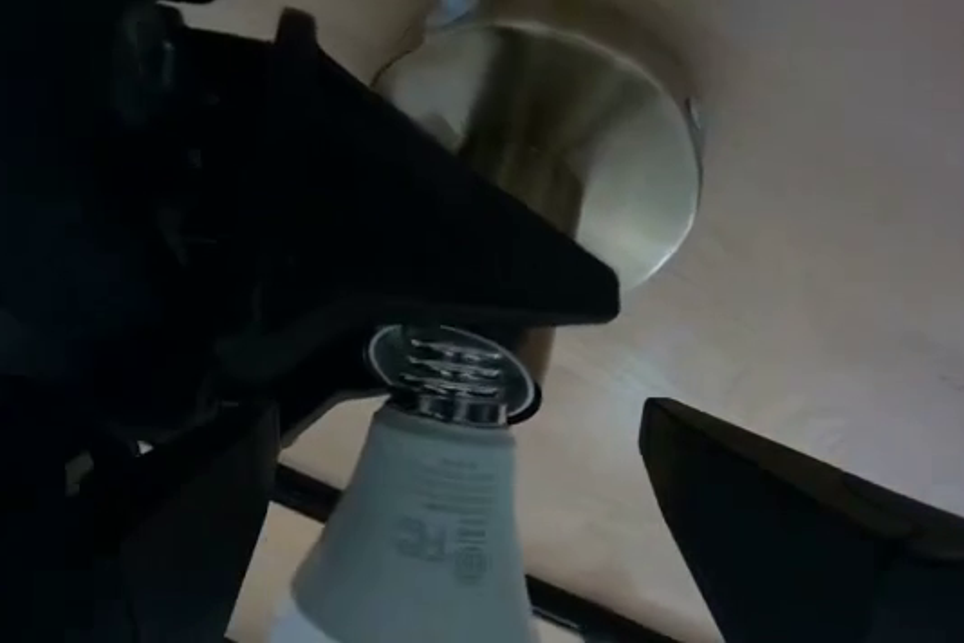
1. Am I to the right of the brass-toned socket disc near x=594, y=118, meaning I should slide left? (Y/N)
N.
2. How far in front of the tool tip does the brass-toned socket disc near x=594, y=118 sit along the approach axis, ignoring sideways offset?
0.066 m.
